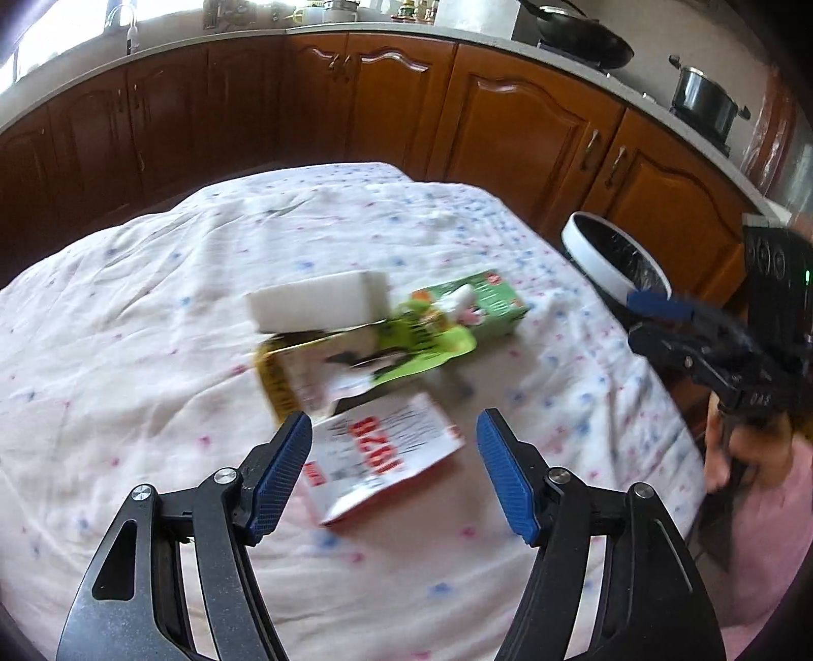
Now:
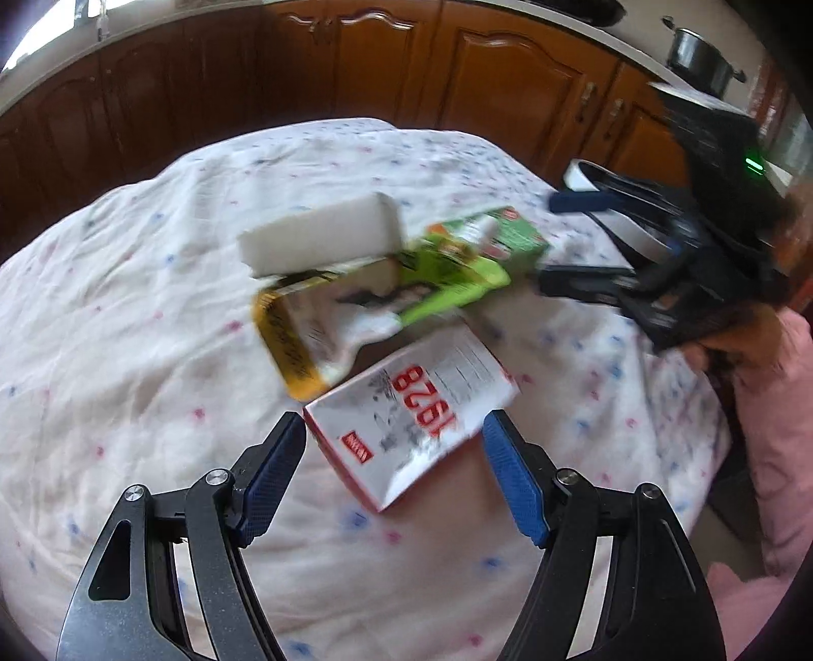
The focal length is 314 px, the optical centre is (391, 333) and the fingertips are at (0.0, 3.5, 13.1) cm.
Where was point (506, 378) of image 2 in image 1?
[454, 436]
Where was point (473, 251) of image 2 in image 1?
[448, 319]
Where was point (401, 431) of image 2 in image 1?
[351, 468]
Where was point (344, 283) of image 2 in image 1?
[331, 345]
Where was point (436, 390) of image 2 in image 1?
[387, 438]
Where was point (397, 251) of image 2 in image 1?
[376, 322]
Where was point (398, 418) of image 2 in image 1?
[350, 457]
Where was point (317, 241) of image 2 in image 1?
[310, 308]
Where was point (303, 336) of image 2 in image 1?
[295, 388]
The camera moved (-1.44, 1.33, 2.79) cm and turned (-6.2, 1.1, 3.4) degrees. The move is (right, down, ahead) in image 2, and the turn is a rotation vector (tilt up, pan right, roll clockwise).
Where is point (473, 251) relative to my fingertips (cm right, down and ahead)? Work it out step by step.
Match in image 1: (448, 319)
Lens distortion: too large to triangulate
Estimated depth ≈ 16.3 cm
Right of the camera ≈ 4.5 cm
Down from the camera ≈ -4.5 cm
From the fingertips = (right, down, depth) - fingertips = (4.5, -4.5, 16.3) - (0.0, 3.5, 13.1) = (4.5, -8.0, 3.2) cm
Between the fingers? no
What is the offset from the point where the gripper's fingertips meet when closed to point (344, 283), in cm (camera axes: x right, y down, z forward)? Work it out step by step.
Match in image 1: (331, 345)
Lens distortion: small
Without the rotation = (331, 345) rotated by (6.2, -1.1, -3.4) degrees = (324, 315)
Shift in y = 315 - 283 = 32 px
Pixels from centre = 315 - 333 = -18 px
Depth = (focal length × move down - pixels from centre × move ahead) / shift = (314 × 1.33 - (-18) × 2.79) / 32 = (417.62 - (-50.22)) / 32 = 467.84 / 32 = 14.6 cm
Right of the camera = (x - centre x) × depth / focal length = (344 - 391) × 14.6 / 314 = -2.2 cm
Down from the camera = (y - centre y) × depth / focal length = (283 - 333) × 14.6 / 314 = -2.3 cm
From the fingertips = (right, down, depth) - fingertips = (-2.2, -2.3, 14.6) - (0.0, 3.5, 13.1) = (-2.2, -5.8, 1.5) cm
Between the fingers? no
